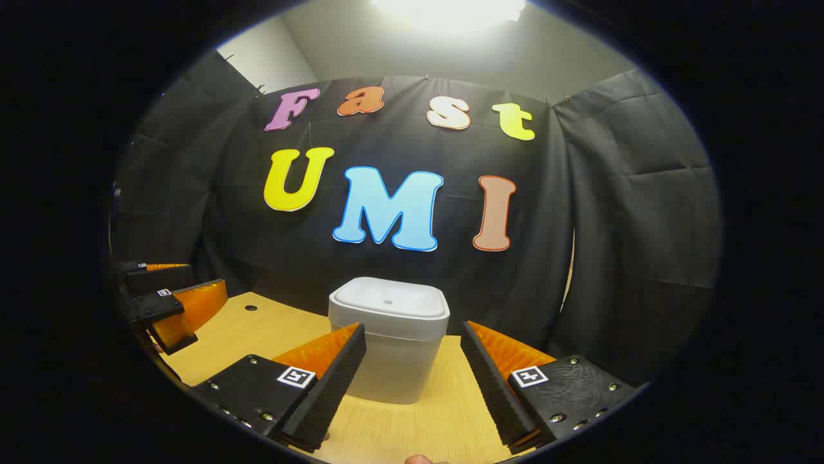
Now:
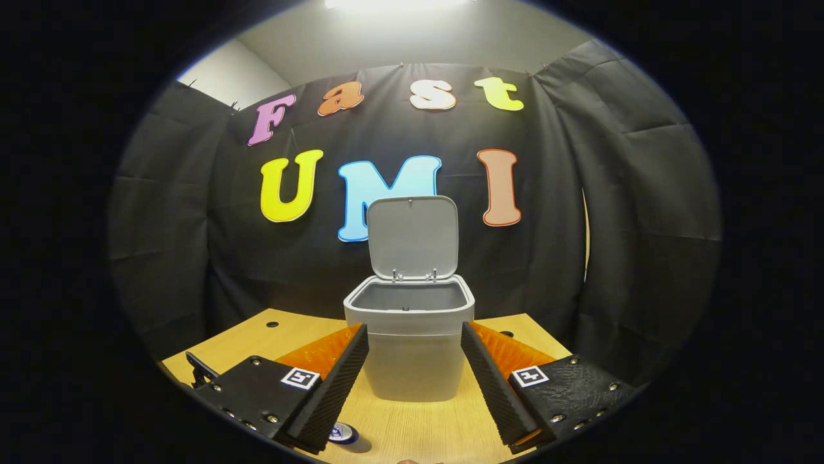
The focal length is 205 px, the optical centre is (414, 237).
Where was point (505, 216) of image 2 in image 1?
[494, 242]
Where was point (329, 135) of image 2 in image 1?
[343, 136]
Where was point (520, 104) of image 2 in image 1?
[531, 134]
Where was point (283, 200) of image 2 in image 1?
[287, 190]
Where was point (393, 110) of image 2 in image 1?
[409, 122]
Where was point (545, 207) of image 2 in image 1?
[534, 238]
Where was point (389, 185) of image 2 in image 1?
[390, 195]
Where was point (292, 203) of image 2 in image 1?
[295, 194]
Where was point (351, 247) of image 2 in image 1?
[342, 247]
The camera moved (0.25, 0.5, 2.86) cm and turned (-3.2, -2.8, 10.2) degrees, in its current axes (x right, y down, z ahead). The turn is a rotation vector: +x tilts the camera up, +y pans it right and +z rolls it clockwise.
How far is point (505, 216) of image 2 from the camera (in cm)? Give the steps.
Same point in image 1: (494, 242)
Lens distortion: small
With the camera's turn undone = (494, 242) rotated by (3.2, 2.8, -10.2) degrees = (504, 215)
Shift in x = 504 - 505 = -1 px, too small to triangulate
Estimated depth ≈ 63.9 cm
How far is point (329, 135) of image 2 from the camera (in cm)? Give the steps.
Same point in image 1: (343, 136)
Lens distortion: too large to triangulate
Estimated depth ≈ 64.6 cm
